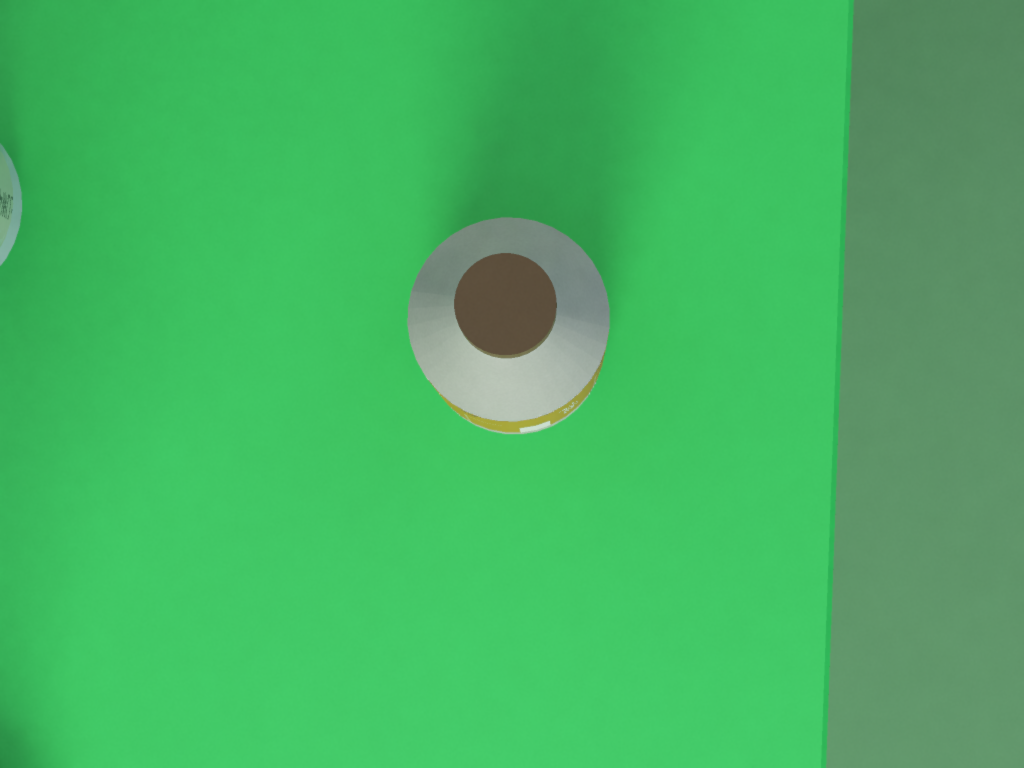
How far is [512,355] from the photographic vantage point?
75.4 cm

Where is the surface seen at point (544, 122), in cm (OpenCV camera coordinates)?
(1.1, -9.2, 90.5)

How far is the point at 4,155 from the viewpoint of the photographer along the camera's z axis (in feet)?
2.938

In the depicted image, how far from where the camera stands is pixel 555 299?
0.752 m

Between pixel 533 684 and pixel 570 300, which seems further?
pixel 533 684

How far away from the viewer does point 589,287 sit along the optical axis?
0.790 m

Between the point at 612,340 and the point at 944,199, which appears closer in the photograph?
the point at 612,340

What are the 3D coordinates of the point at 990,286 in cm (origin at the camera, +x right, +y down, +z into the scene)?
(28.0, -5.7, 150.9)

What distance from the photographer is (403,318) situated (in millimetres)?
901

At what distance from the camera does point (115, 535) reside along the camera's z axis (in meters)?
0.898

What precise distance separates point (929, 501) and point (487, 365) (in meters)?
0.773

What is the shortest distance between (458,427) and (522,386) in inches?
4.70

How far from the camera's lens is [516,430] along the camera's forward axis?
0.869 m

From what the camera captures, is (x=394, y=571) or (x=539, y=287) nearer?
(x=539, y=287)

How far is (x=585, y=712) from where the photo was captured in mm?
891

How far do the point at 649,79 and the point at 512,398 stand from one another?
0.170 m

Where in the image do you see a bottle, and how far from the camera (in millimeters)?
(510, 324), 752 millimeters

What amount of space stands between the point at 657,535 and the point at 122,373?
0.195m
